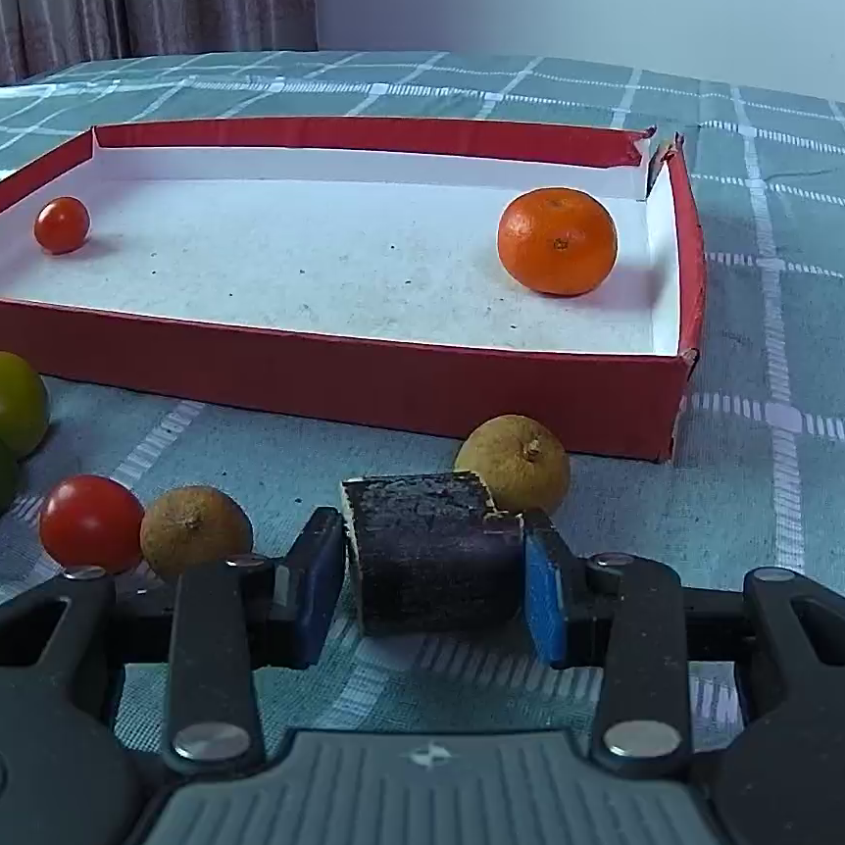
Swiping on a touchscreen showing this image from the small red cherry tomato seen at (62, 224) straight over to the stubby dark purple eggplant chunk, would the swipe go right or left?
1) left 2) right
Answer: 2
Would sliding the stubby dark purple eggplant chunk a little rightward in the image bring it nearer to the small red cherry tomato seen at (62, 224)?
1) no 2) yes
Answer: 1
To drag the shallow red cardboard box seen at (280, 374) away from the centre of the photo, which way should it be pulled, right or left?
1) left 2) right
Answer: 1
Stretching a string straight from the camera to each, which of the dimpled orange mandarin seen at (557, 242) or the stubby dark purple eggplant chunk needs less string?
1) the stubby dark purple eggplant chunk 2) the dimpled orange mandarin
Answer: 1
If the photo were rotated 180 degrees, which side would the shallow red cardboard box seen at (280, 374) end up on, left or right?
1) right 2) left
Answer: 1
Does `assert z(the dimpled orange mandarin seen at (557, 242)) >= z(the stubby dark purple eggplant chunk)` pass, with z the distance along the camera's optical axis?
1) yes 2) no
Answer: 1
